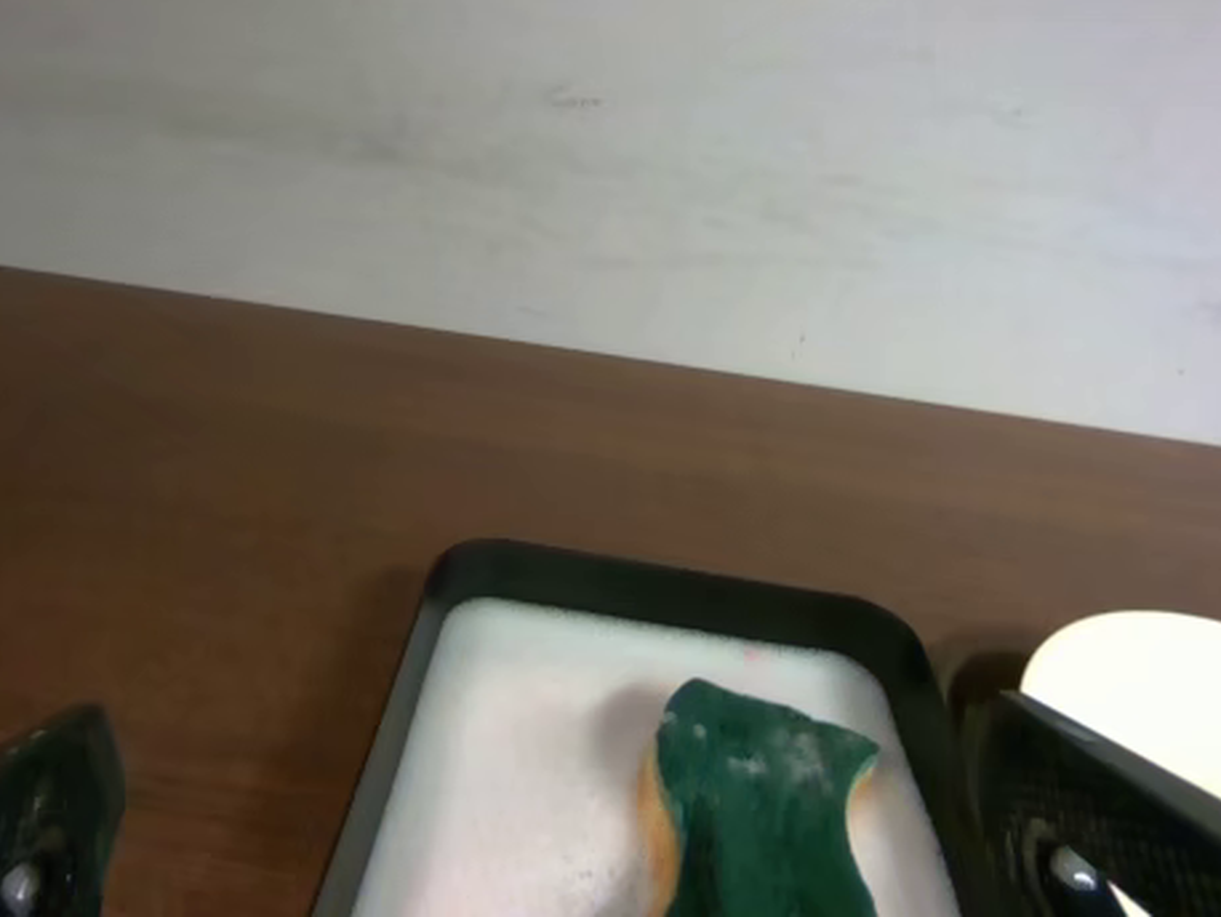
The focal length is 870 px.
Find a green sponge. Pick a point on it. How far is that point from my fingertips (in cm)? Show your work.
Where the fingertips would meet: pixel (547, 745), depth ~ 9.5 cm
Green sponge: pixel (750, 771), depth ~ 26.4 cm
Forward = object depth - fingertip depth = 26.4 - 9.5 = 16.9 cm
Right of the fingertips ~ 6.0 cm
Down from the fingertips ~ 6.8 cm
Total distance = sqrt(forward**2 + right**2 + down**2) = sqrt(16.9**2 + 6.0**2 + 6.8**2) = 19.2 cm
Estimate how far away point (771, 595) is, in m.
0.343
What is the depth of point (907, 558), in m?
0.423
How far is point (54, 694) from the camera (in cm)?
29.7
